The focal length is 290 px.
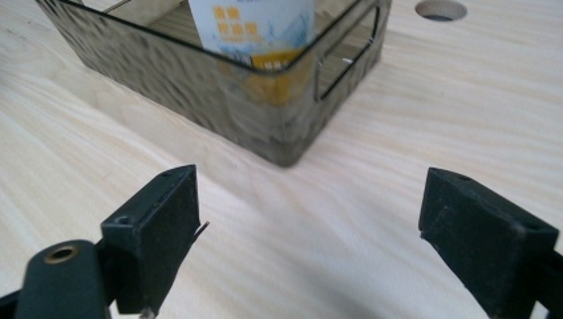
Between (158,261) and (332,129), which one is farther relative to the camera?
(332,129)

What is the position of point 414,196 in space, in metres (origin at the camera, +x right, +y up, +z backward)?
(0.080, -0.022, -0.172)

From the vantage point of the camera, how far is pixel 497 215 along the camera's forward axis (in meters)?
0.067

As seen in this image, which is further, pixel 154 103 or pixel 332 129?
pixel 154 103

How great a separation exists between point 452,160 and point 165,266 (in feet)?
0.591

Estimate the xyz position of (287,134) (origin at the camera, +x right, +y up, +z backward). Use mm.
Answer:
(4, 14, -167)

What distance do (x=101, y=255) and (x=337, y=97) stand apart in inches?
6.98

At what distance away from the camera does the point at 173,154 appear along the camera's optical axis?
210mm

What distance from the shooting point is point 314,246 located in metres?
0.160

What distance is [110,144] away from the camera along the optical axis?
0.733 ft

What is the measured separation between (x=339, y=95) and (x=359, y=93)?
0.103 feet

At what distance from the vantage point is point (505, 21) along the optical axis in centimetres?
26.8

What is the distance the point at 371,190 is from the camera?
177 mm

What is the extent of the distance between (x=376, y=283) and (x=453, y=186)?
0.085m

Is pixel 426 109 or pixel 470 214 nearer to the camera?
pixel 470 214

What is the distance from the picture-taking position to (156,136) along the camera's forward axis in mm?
223

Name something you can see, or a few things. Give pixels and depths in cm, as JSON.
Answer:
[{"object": "bottle", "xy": [255, 31], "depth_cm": 14.0}, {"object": "bin wall", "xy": [198, 80], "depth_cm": 17.2}]

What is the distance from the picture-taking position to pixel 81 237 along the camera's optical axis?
17.7 cm
